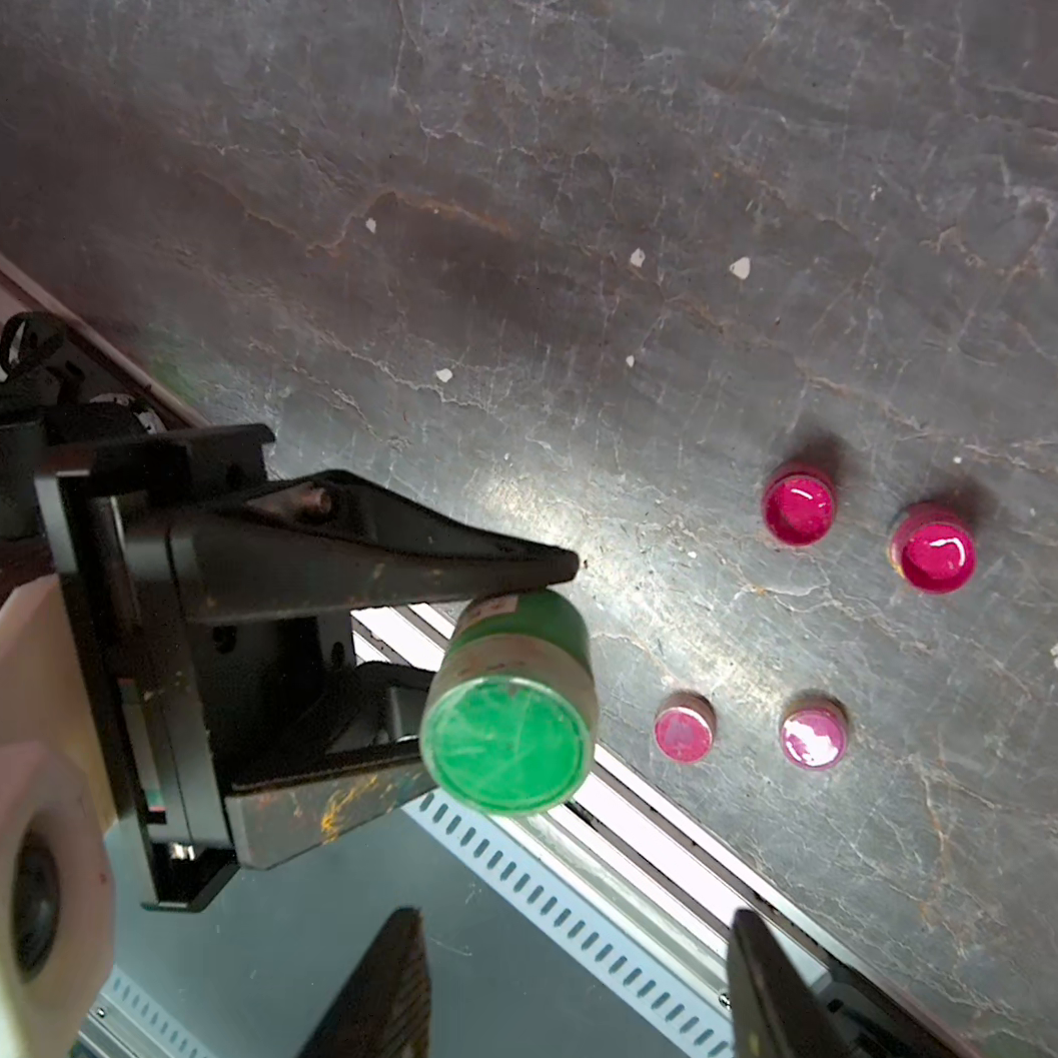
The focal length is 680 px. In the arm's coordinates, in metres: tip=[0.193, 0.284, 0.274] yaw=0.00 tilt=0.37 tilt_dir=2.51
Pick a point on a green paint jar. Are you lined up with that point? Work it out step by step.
Green paint jar: at (509, 720)
Going straight down, the gripper lands at: (743, 549)
Offset right in the picture ~ -0.024 m
Offset up in the picture ~ 0.017 m (measured parallel to the ground, though from here the point appears below the landing spot)
Picture right, in the arm's axes = (cos(yaw), sin(yaw)) = (cos(0.00), sin(0.00)) = (1.000, 0.000)
Picture up, in the arm's axes = (-sin(yaw), cos(yaw)) = (0.000, 1.000)
Move = offset right * picture right + offset up * picture up = -0.024 * (1.000, 0.000) + 0.017 * (0.000, 1.000) = (-0.024, 0.017) m
New position = tip + move = (0.193, 0.284) + (-0.024, 0.017) = (0.169, 0.301) m
Distance to move = sqrt((-0.024)**2 + 0.017**2) = 0.029 m
Lined up (within 0.02 m)? 0.029 >= 0.02, so no
